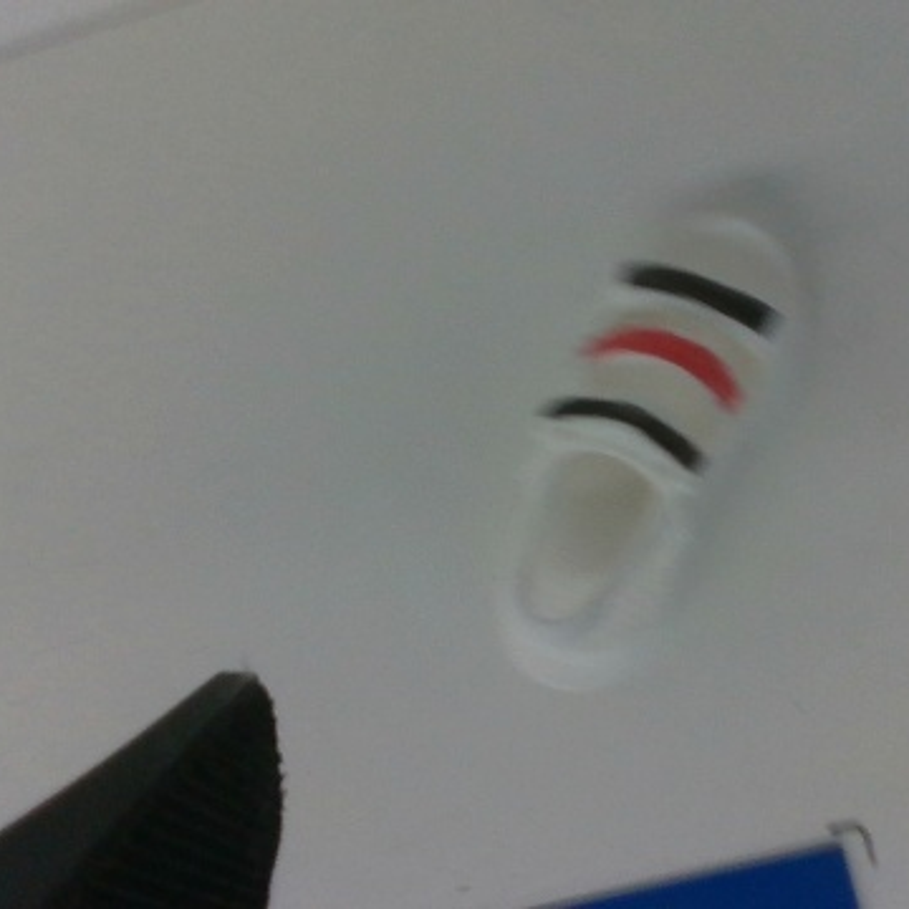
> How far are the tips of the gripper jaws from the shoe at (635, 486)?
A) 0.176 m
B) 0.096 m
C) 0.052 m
A
